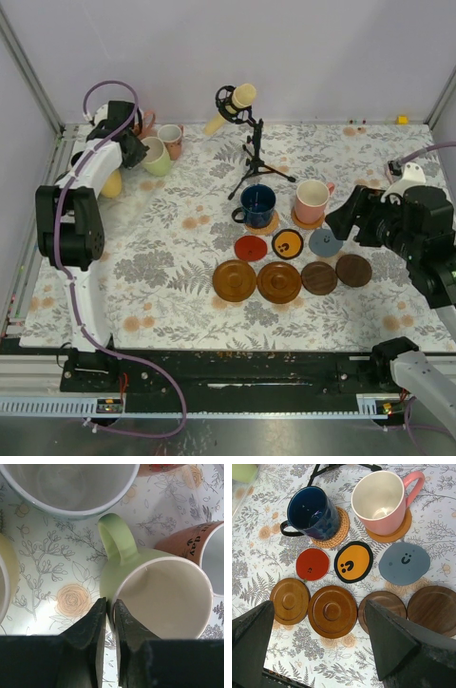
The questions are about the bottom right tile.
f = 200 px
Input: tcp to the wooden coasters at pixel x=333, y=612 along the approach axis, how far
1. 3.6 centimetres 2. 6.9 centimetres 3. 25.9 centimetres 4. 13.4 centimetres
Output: 4
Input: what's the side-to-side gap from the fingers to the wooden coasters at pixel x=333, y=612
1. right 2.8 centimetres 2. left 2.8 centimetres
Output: 1
